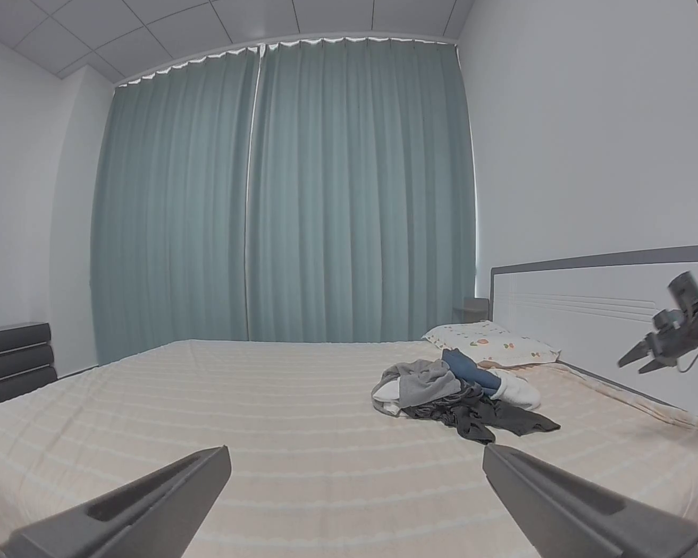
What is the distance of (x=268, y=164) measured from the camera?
196.9cm

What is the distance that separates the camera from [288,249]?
195.5 centimetres

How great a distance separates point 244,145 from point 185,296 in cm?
124.7

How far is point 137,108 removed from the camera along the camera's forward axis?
6.636 feet

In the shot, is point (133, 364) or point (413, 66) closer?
point (133, 364)

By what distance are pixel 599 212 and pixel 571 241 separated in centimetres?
18.6

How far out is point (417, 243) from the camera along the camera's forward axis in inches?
76.62

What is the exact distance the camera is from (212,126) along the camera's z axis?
1988mm

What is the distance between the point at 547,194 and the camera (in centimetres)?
108.2

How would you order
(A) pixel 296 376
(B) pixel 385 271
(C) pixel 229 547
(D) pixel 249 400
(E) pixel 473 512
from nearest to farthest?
1. (C) pixel 229 547
2. (E) pixel 473 512
3. (D) pixel 249 400
4. (A) pixel 296 376
5. (B) pixel 385 271

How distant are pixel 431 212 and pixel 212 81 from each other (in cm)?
216.9

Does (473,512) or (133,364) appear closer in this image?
(473,512)

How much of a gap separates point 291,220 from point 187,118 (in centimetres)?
135.8

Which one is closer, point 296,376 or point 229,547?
point 229,547

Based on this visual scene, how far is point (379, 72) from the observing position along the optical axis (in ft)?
6.469

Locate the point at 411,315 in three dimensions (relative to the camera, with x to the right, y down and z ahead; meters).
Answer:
(0.451, 0.258, 1.938)

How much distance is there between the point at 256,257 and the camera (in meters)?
1.957

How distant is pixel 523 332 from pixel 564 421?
31.08 inches

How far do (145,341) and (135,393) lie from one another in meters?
1.650

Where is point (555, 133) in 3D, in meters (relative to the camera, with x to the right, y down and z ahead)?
(0.901, -0.677, 0.983)

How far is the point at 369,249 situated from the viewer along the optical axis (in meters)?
1.943

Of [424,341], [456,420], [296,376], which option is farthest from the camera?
[424,341]

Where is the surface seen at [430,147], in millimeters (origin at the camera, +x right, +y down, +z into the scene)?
(605, -1004, 1954)
